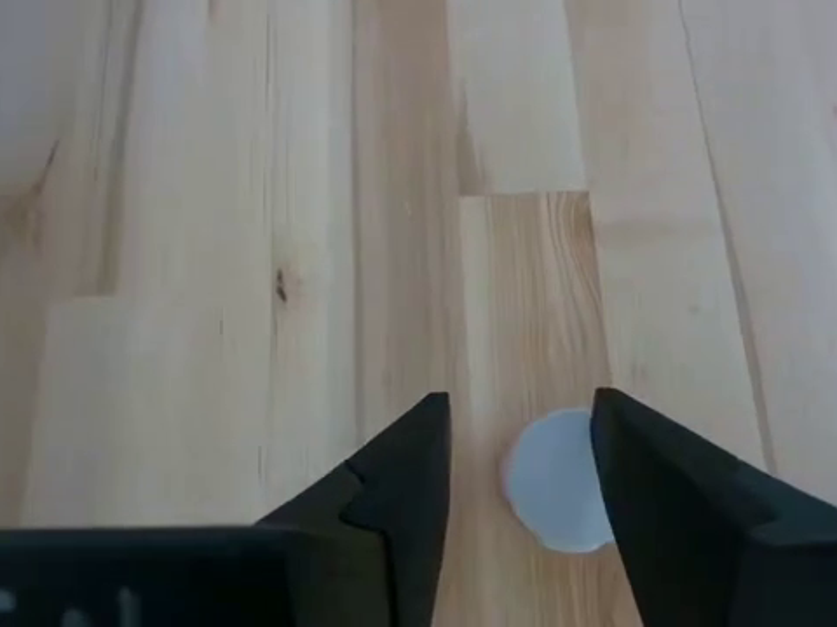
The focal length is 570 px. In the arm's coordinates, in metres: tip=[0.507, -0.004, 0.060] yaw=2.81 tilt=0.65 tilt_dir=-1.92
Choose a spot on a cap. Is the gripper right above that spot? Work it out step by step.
Cap: pixel (557, 505)
Where the gripper would land: (501, 444)
Gap right in the image ≈ 0.006 m
Gap up in the image ≈ -0.016 m
Image right, in the arm's axes = (cos(yaw), sin(yaw)) = (cos(2.81), sin(2.81)) = (-0.946, 0.326)
Image up, in the arm's axes = (-sin(yaw), cos(yaw)) = (-0.326, -0.946)
Move = gap right × image right + gap up × image up = 0.006 × (-0.946, 0.326) + (-0.016) × (-0.326, -0.946) = (0.000, 0.017) m
New position = tip + move = (0.507, -0.004) + (0.000, 0.017) = (0.507, 0.013) m
Length of the move = √(0.000² + 0.017²) = 0.017 m
Lined up (within 0.02 m)? 0.017 < 0.02, so yes
